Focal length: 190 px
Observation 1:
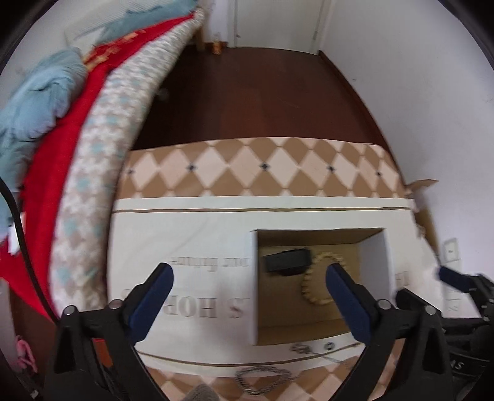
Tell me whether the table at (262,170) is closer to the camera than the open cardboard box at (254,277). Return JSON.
{"estimate": false}
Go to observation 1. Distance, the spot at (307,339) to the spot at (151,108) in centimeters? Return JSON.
{"estimate_cm": 133.1}
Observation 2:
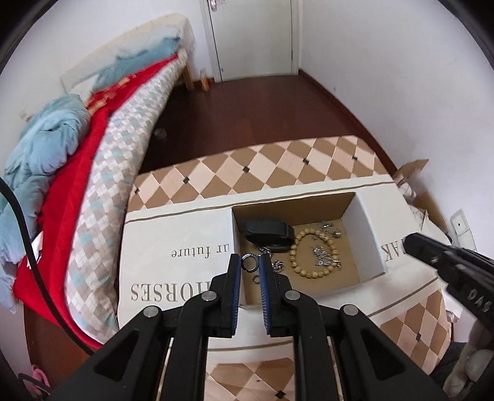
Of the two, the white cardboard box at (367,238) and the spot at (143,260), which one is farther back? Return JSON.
{"estimate": "spot at (143,260)"}
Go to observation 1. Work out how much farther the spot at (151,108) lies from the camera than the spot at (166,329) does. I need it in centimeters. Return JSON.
{"estimate_cm": 77.1}
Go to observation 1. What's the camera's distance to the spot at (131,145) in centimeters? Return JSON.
{"estimate_cm": 38.7}
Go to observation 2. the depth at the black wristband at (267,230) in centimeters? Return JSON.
{"estimate_cm": 23.6}
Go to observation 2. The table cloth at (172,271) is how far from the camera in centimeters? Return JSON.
{"estimate_cm": 26.7}
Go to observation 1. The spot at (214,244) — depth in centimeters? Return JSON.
{"estimate_cm": 25.7}
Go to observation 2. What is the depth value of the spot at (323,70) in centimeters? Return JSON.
{"estimate_cm": 123.5}
